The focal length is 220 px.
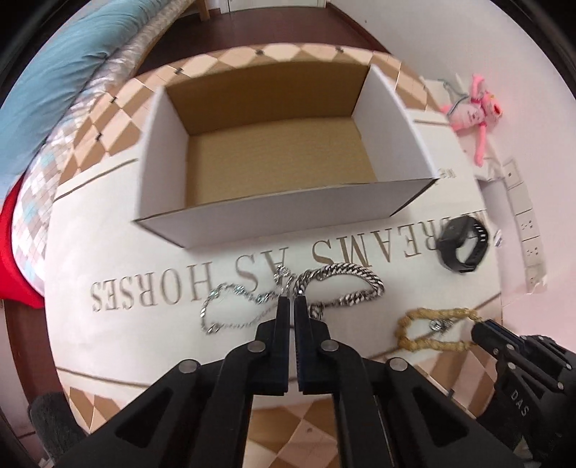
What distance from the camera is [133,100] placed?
0.205 metres

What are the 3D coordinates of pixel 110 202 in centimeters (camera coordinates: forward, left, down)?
(17.3, 18.7, -4.5)

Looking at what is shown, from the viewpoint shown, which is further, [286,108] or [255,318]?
[286,108]

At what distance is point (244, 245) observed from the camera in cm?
16.9

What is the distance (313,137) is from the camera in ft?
0.626

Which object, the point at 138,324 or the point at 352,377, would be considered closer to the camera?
the point at 352,377

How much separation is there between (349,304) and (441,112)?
29.7 centimetres

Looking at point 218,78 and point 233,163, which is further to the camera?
point 233,163

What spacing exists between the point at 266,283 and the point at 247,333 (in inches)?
1.62

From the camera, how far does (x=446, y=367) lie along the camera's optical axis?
0.150 metres

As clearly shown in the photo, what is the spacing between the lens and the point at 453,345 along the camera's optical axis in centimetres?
15.5

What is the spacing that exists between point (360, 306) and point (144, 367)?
193 mm

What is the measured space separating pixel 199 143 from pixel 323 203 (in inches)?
5.62

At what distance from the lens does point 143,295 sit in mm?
156

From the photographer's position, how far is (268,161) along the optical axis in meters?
0.183

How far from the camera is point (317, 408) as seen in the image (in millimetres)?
142

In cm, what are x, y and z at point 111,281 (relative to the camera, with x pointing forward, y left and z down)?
(15.6, 16.6, 3.4)

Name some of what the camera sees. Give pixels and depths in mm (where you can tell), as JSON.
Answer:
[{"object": "empty box", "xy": [281, 212], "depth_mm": 128}, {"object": "thin chain", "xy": [230, 306]}]
